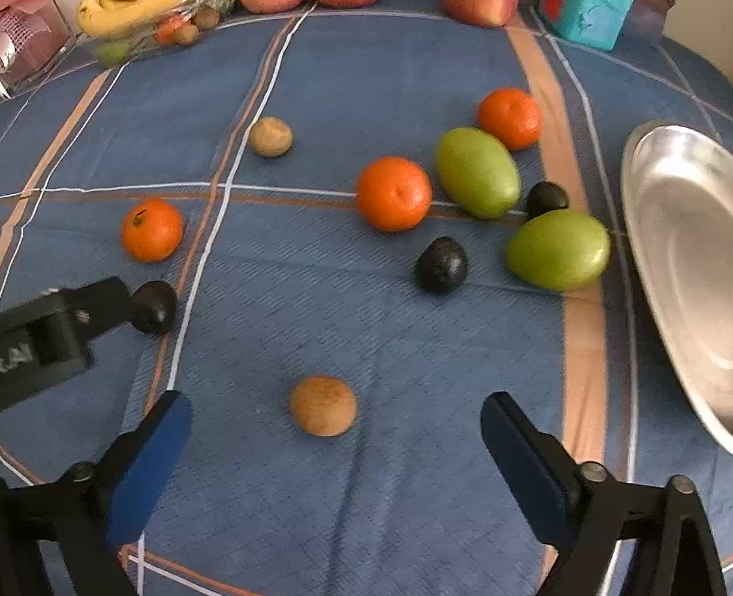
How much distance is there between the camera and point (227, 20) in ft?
0.96

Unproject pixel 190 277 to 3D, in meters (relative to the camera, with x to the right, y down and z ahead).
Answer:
(-0.096, -0.011, 0.185)

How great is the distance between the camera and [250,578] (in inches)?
5.02

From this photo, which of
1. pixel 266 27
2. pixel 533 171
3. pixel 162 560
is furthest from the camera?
pixel 266 27

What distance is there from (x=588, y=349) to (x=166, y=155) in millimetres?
291

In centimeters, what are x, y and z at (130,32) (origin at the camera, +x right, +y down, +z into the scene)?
(-23.6, -27.7, 24.6)

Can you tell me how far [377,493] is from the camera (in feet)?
0.47

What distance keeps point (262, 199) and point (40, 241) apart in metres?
0.20

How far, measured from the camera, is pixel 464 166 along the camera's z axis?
0.17 m

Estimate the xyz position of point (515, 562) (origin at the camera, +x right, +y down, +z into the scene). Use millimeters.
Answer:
(72, 121, 127)

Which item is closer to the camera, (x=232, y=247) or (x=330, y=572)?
(x=330, y=572)

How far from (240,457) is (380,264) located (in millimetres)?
115

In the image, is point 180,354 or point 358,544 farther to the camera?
point 180,354

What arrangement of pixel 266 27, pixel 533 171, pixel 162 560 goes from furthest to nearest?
pixel 266 27 → pixel 533 171 → pixel 162 560

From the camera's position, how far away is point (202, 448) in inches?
5.95

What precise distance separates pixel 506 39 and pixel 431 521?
0.36m

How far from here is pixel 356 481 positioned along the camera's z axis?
5.76 inches

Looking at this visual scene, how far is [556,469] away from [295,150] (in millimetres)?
212

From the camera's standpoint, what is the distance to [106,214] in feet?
0.67

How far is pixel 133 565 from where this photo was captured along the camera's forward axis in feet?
0.41

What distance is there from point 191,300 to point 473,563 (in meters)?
0.19

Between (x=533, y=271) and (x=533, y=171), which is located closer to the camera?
(x=533, y=271)

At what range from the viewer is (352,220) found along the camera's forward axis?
0.19 m
